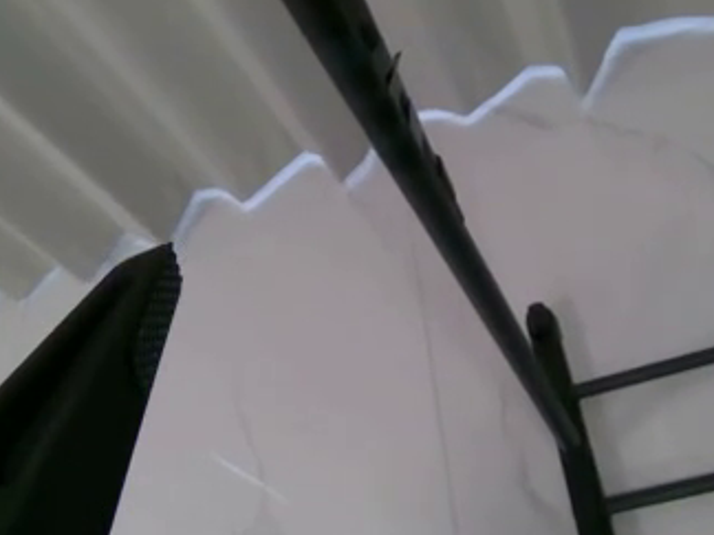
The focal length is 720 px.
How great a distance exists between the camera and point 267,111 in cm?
121.2

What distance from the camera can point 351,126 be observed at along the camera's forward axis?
1.218 meters

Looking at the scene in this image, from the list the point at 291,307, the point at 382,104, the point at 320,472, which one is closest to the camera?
the point at 382,104

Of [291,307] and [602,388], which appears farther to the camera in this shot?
[291,307]

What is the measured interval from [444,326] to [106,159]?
2.124ft

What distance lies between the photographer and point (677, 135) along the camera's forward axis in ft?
3.370

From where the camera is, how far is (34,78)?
111.8 centimetres

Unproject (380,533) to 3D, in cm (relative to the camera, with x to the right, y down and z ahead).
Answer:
(3.1, 33.5, 88.9)

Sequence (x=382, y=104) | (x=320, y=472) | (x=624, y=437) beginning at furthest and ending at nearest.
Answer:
(x=320, y=472)
(x=624, y=437)
(x=382, y=104)

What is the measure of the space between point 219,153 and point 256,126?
85 millimetres

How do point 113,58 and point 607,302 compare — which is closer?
point 607,302

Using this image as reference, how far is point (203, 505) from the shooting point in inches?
40.37

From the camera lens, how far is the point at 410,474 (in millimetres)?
915

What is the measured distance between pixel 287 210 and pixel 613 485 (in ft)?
2.375

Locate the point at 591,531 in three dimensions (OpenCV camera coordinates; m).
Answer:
(0.253, 0.285, 0.750)

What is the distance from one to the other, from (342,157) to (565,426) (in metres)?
0.656

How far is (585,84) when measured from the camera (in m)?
1.135

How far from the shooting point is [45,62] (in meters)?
1.108

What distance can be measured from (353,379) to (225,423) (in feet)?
0.701

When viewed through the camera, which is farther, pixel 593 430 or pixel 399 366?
pixel 399 366

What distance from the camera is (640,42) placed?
1145 millimetres

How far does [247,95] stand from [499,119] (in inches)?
16.32

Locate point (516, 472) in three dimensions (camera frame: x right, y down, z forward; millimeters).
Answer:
(196, 250, 857)
